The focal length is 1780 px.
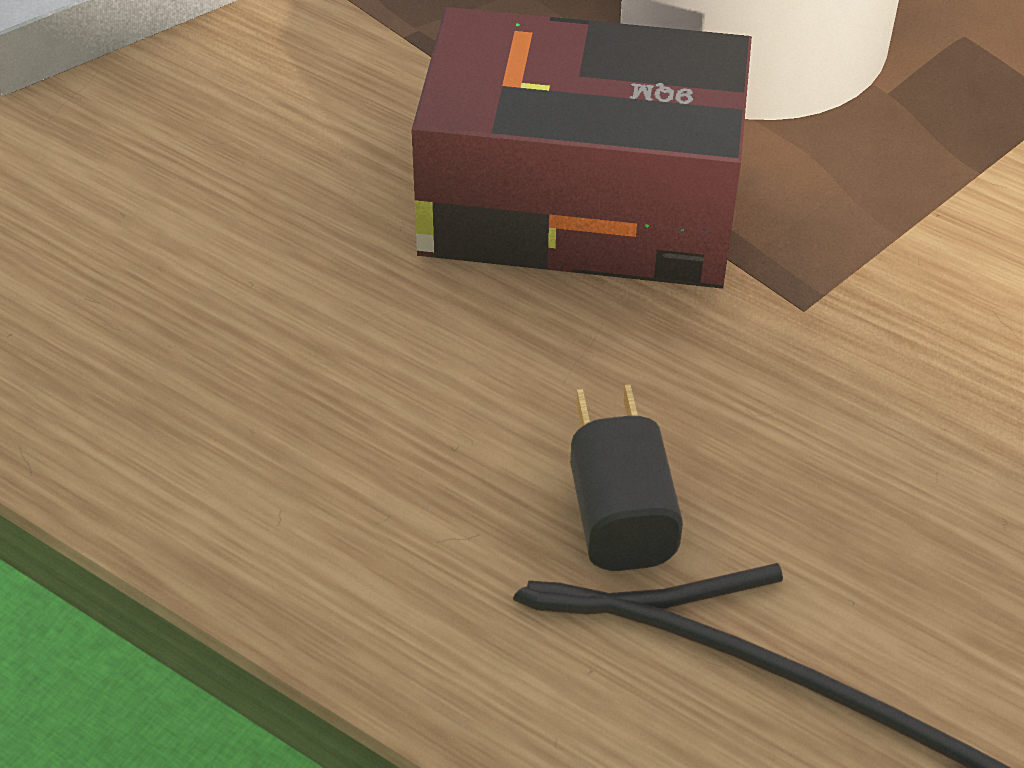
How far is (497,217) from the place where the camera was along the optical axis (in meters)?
0.503

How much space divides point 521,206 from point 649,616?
12.8cm

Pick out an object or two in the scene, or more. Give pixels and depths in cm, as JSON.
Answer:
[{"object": "box", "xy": [580, 146], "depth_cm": 47.9}]

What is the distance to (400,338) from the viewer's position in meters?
0.499

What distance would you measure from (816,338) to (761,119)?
9.3 cm

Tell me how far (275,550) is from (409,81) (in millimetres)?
187

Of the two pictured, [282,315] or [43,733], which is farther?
[43,733]

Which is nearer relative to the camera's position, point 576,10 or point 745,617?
point 745,617

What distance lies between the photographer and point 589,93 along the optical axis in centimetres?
49.2

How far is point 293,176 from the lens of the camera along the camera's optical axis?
1.781 ft

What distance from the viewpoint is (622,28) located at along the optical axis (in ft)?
1.677

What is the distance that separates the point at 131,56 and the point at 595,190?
18.1 centimetres

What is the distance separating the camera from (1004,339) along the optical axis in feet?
1.644

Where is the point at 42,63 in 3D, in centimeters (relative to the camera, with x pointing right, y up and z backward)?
(-14.9, 10.2, -56.6)

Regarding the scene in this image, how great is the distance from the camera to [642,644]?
434 millimetres

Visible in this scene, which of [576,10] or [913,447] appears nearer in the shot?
[913,447]

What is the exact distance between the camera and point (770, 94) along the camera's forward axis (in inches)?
21.80

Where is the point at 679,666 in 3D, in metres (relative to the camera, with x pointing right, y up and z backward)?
(0.040, -0.068, -0.430)
